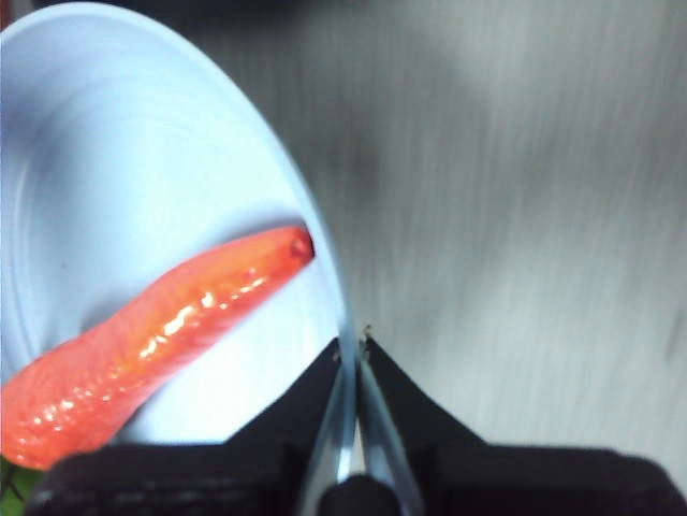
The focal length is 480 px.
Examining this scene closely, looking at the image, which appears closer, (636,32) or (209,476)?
(209,476)

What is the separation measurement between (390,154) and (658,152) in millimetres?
87

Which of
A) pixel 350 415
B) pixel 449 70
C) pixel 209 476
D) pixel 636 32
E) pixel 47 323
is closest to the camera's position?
pixel 209 476

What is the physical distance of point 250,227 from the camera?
15.5 centimetres

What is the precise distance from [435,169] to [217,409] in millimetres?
116

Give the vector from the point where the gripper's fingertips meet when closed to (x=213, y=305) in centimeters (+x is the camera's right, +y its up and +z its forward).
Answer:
(-4.3, 1.5, 2.2)

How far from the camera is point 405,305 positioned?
0.19m

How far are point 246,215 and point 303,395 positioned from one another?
75 millimetres

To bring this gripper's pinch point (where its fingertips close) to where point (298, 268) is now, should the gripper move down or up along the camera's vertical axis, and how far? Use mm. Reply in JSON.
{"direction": "up", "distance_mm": 26}

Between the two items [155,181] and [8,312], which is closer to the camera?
[155,181]

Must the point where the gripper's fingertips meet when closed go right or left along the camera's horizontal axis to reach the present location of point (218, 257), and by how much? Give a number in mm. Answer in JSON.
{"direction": "left", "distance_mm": 42}

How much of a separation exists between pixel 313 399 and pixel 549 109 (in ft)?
0.40

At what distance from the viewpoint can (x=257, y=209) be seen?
0.15 meters

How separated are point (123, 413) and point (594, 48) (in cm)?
19.6

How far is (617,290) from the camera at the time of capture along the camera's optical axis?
0.519ft

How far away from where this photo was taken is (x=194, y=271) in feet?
0.49

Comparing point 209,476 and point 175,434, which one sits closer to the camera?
point 209,476

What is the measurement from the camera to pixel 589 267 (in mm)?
161

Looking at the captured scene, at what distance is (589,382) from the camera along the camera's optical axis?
16.6 centimetres

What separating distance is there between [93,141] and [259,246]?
0.08 metres

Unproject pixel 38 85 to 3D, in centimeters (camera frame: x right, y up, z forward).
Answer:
(-10.5, 5.7, 16.2)

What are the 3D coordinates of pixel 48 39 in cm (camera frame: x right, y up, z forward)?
(-9.2, 6.6, 14.7)

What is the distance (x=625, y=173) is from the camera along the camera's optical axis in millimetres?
153

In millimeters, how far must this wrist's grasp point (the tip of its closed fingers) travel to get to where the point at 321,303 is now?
29

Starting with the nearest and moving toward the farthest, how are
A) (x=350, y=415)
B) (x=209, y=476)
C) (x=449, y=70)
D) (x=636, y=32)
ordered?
(x=209, y=476) → (x=350, y=415) → (x=636, y=32) → (x=449, y=70)

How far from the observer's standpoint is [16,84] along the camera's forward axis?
0.16m

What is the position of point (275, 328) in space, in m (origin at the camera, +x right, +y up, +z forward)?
(-0.025, -0.023, 0.157)
